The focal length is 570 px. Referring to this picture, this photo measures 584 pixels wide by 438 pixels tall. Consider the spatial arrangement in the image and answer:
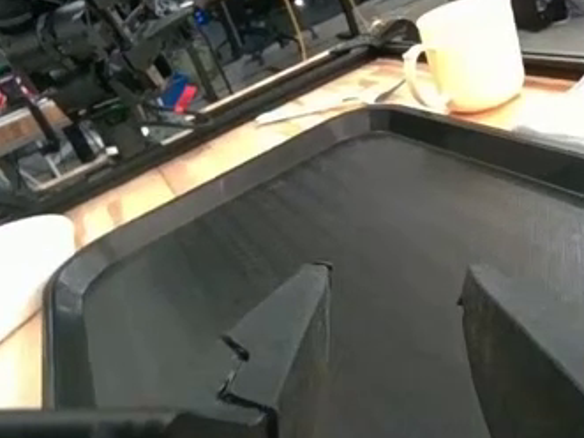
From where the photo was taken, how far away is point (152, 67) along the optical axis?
654 mm

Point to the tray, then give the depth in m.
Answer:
(498,218), 0.363 m

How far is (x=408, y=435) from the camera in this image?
9.75 inches

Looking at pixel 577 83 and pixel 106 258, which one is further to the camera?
pixel 106 258

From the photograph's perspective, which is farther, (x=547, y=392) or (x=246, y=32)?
(x=246, y=32)

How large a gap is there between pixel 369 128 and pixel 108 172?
35.0cm

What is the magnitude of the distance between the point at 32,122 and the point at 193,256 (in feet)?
4.232

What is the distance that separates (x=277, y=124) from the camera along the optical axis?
72.2 centimetres

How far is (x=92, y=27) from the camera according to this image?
59.8cm

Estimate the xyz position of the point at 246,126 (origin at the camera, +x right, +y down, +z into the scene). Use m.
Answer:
(-0.059, -0.123, 0.769)

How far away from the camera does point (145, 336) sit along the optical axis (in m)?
0.406

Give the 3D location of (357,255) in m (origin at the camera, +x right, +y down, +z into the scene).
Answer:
(0.045, 0.024, 0.391)

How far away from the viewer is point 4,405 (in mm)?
401

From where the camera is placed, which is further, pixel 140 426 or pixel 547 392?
pixel 547 392

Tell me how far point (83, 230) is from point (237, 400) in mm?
629

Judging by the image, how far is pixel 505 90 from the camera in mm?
512

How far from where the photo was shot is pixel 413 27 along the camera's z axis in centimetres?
79.9

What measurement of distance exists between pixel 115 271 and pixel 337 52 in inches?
19.66
